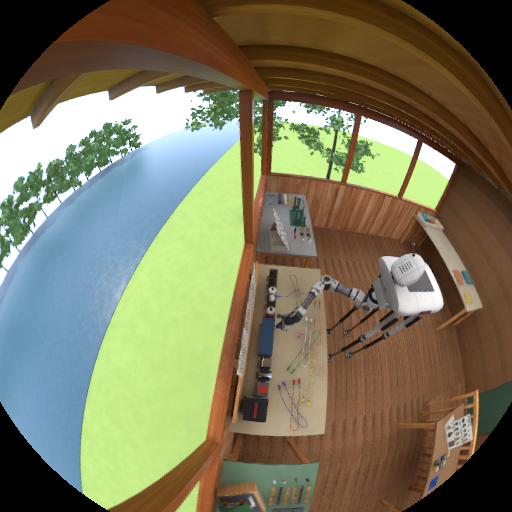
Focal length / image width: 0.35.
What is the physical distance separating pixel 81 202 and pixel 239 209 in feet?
62.924

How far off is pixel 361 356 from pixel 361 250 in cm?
199.5

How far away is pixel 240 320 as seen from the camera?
112.8 centimetres

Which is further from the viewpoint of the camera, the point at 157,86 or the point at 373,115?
the point at 373,115

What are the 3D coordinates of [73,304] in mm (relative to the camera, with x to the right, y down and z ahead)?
(-8714, 2316, 5008)

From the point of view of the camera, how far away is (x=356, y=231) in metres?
3.350

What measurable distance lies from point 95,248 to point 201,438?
10719 mm

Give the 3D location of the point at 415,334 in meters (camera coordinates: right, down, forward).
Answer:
(2.528, 1.244, 1.803)

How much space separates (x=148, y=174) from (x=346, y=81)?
19239 millimetres

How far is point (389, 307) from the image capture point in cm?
88.2

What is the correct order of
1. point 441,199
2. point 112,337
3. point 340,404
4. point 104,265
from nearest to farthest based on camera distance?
point 340,404 < point 441,199 < point 112,337 < point 104,265

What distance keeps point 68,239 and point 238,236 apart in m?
13.742

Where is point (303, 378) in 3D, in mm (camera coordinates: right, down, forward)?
(332, 857, 1006)

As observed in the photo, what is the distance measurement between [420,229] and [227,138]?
28.918m

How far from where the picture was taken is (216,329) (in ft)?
16.814

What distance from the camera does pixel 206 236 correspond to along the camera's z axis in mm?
7963

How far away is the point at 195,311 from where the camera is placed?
5508mm

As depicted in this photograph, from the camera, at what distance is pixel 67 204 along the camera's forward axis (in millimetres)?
12921

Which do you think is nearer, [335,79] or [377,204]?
[335,79]

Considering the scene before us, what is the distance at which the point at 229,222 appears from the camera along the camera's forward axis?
865.0 centimetres

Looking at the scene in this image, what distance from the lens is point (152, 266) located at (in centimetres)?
674.1

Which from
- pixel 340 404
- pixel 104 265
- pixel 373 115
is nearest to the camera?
pixel 340 404

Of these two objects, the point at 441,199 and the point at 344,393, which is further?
the point at 441,199
